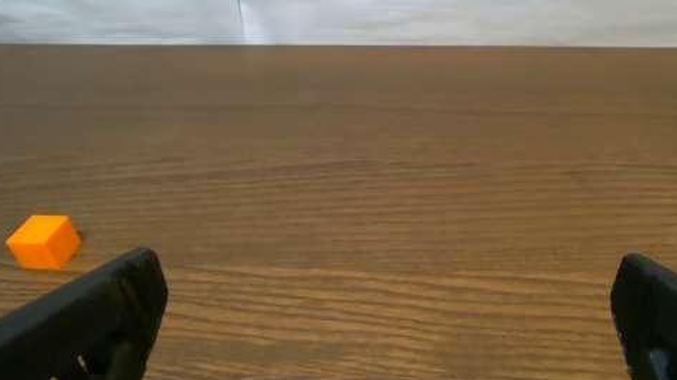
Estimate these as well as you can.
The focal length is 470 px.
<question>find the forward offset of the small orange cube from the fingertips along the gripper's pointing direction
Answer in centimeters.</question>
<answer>15.8</answer>
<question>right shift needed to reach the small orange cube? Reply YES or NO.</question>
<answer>NO</answer>
